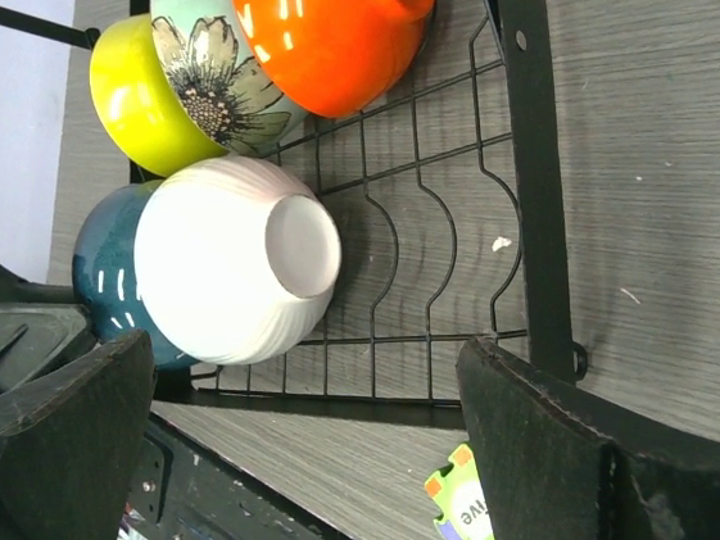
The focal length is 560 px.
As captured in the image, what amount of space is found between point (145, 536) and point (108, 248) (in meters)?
0.320

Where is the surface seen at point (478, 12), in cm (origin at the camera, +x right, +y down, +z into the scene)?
(6.2, -13.6, 29.9)

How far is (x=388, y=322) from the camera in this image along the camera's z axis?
323 mm

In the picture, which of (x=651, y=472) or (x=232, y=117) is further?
(x=232, y=117)

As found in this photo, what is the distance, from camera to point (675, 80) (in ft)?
0.792

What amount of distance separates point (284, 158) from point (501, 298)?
0.183 m

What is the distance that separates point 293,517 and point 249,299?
19.0 centimetres

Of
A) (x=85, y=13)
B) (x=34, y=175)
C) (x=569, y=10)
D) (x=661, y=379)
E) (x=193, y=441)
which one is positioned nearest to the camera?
(x=661, y=379)

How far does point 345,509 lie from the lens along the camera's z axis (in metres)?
0.342

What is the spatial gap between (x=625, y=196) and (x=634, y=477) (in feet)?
0.676

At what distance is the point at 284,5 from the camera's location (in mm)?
244

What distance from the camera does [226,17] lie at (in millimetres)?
268

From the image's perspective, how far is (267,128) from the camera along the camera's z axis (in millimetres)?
307

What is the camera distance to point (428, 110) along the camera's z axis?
315 mm

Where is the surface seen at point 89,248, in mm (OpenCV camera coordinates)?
(-153, -12, 303)

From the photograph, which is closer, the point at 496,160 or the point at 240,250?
the point at 240,250

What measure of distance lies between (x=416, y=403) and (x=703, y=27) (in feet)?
0.676

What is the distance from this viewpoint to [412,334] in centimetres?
31.2

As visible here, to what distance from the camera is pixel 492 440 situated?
0.123m

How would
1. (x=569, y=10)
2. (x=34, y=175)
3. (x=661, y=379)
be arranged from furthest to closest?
1. (x=34, y=175)
2. (x=569, y=10)
3. (x=661, y=379)

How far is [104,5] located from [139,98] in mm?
357

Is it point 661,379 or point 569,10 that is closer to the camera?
point 661,379

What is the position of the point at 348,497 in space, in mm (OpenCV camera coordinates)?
(-8, 141, 342)
